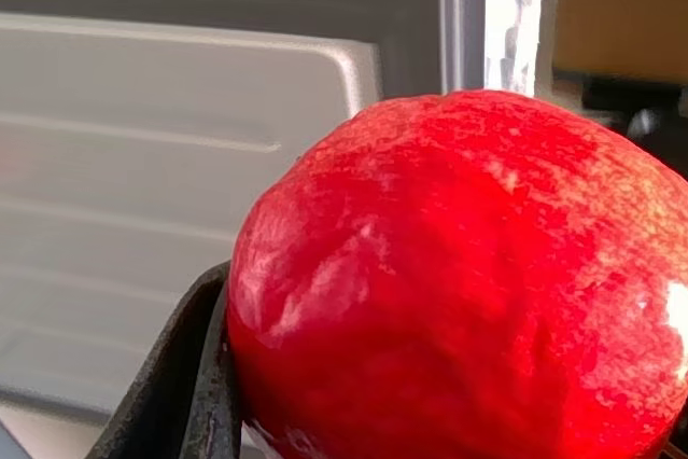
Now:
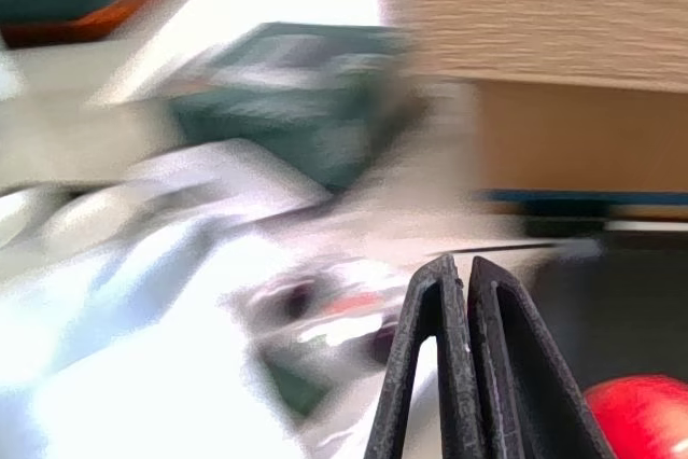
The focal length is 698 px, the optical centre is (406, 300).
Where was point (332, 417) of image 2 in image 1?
hidden
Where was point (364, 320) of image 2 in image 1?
hidden
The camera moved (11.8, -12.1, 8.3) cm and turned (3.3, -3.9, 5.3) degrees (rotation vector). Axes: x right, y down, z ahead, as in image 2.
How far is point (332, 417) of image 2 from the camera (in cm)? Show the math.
Same point in image 1: hidden, so can't triangulate
Depth ≈ 49.7 cm
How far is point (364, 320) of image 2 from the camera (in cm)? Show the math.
Same point in image 1: hidden, so can't triangulate
Depth ≈ 55.8 cm
